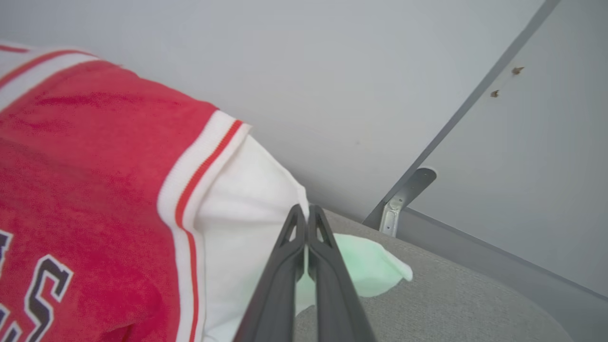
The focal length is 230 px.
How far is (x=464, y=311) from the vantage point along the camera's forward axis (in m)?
0.259
